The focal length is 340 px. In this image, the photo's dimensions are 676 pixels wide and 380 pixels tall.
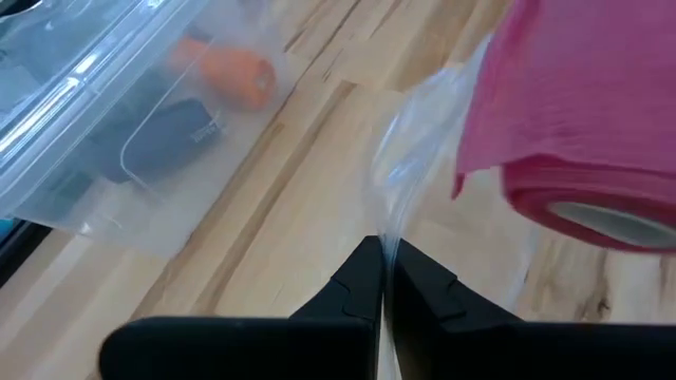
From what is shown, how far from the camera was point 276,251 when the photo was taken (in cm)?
27.6

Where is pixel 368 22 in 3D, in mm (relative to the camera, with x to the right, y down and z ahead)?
(30, -189, 377)

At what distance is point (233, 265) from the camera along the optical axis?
277mm

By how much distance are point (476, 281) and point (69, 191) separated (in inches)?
10.18

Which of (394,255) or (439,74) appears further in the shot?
(439,74)

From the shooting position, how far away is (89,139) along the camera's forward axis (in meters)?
0.183

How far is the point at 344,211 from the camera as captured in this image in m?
0.281

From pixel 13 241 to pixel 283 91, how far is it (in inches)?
11.28

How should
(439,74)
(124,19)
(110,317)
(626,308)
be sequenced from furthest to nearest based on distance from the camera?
(439,74), (110,317), (626,308), (124,19)

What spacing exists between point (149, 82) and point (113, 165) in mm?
55

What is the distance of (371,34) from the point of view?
0.368m

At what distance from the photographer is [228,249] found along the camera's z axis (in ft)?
0.933

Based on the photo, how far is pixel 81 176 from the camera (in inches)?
7.48

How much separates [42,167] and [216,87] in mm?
143

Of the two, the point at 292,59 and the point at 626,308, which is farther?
the point at 292,59

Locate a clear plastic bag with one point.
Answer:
(424,137)

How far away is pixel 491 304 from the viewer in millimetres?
62

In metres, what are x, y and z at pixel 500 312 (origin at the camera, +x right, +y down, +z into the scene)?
(0.028, 0.021, 0.060)
